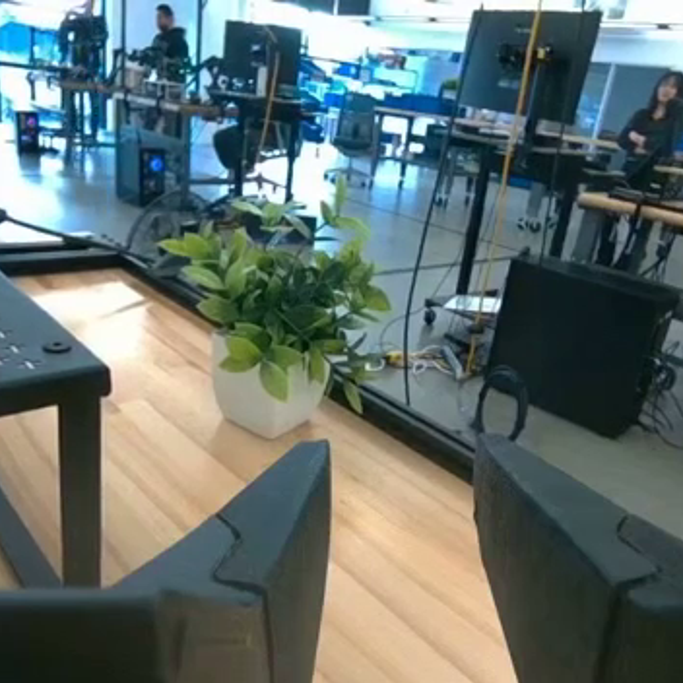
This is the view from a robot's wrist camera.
1. Is the arm lined up on the potted plant at column 288, row 297, give or take 40 mm?
no
2. How far ahead, along the approach direction, is the potted plant at column 288, row 297 from the gripper fingers?
Roughly 305 mm.
